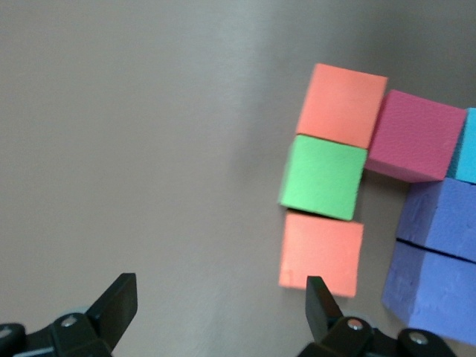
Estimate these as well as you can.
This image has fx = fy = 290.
Query: To pick up the orange block at 343,100, how wide is it across? In m, please. No need to be exact. Answer in a sentence.
Result: Measured across, the orange block at 343,100 comes to 0.06 meters.
Query: Depth estimate for the light blue block at 462,170, please. In m, please. No need to be exact. Answer in a sentence.
Result: In this image, the depth of the light blue block at 462,170 is roughly 0.23 meters.
